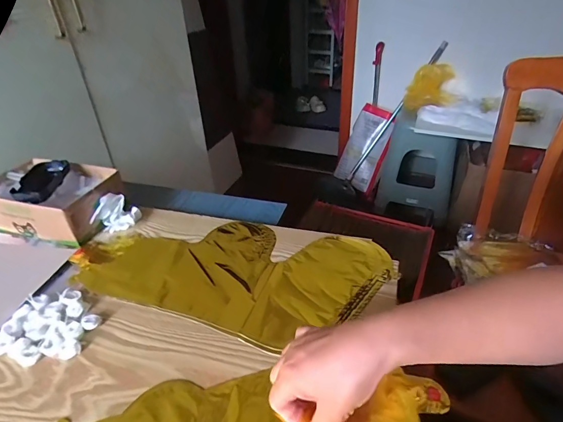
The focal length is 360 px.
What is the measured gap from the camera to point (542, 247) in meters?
0.871

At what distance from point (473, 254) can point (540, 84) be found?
424 millimetres

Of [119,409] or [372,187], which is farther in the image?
[372,187]

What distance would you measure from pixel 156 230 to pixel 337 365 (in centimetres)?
42.2

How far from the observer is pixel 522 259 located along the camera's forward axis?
84.7cm

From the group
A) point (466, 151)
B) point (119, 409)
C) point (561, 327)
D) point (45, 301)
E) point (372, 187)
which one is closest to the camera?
point (561, 327)

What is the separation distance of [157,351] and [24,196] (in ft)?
1.094

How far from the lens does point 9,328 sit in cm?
45.1

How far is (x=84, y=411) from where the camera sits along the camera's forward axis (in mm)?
369

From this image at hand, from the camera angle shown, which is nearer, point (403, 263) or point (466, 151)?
point (403, 263)

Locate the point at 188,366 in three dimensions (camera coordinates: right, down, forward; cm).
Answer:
(-10.0, 17.0, 40.2)

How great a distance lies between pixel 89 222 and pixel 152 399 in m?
0.321

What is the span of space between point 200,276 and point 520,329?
1.251 ft

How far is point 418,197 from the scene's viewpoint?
6.358 ft

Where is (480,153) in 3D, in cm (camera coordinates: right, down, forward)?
(97.8, -28.0, 170.4)

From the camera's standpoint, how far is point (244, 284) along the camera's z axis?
48.9 cm

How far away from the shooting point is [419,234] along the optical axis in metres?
0.983

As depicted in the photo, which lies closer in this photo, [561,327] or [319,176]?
[561,327]

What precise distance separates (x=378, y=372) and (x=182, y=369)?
22.4 centimetres

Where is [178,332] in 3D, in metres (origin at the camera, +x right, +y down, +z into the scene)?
(-0.120, 0.144, 0.438)

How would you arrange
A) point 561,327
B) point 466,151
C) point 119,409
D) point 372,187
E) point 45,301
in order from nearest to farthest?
point 561,327 → point 119,409 → point 45,301 → point 466,151 → point 372,187

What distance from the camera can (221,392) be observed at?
0.374 m

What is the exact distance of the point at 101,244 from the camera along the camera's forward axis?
587mm
